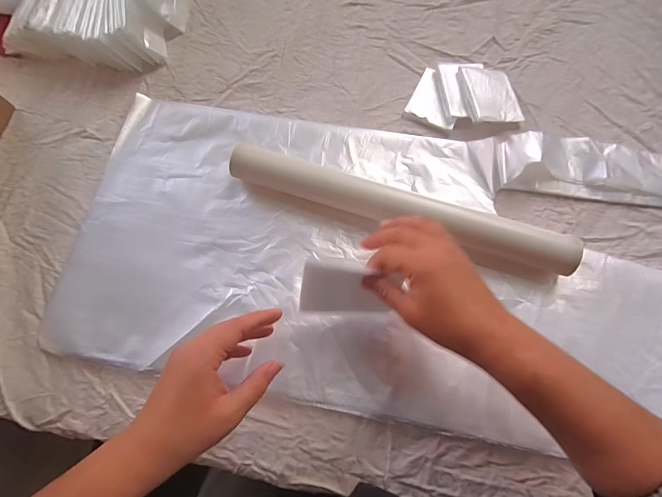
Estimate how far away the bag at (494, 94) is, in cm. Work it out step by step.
Edges: (459, 67), (524, 120)
Real size ~ 10.3 cm
Size in pixels = sqrt((524 - 459)**2 + (120 - 67)**2) = 84 px
Focal length ~ 370 px
Depth = focal length * real size / size in pixels = 370 * 10.3 / 84 = 45.4 cm
